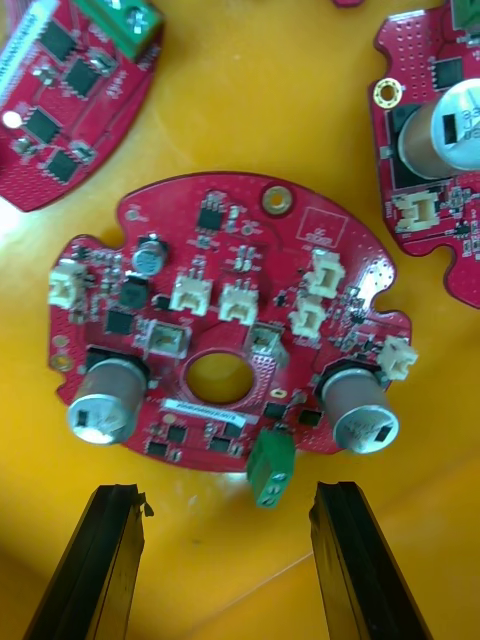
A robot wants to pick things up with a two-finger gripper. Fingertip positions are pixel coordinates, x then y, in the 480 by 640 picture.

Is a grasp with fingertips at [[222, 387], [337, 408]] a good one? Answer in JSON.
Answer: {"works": false, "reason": "misses"}

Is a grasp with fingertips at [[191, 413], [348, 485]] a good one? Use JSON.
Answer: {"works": true}

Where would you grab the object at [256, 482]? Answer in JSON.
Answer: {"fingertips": [[216, 442], [316, 472]]}

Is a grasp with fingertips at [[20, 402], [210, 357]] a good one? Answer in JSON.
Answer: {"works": true}

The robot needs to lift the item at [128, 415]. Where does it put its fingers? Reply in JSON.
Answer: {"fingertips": [[40, 360], [185, 409]]}

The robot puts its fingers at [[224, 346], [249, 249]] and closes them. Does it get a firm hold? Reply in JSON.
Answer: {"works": true}

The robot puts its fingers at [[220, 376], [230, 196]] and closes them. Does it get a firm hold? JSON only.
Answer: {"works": true}

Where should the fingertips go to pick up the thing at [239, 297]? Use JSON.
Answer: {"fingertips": [[201, 345], [226, 238]]}

